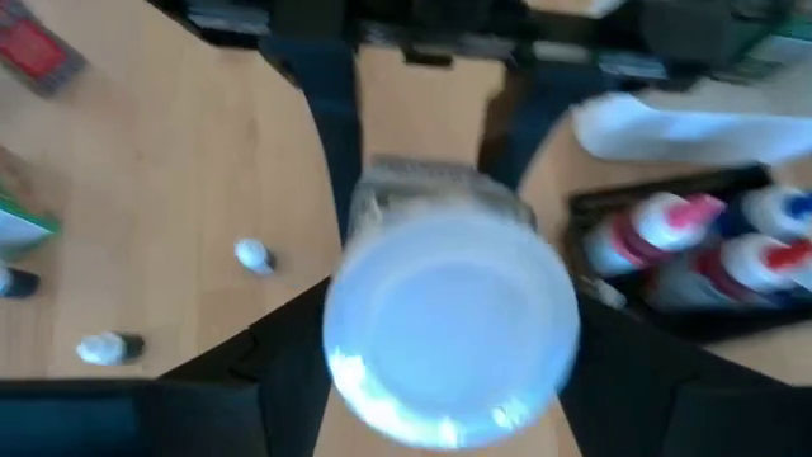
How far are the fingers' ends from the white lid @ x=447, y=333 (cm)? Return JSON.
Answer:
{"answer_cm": 5}
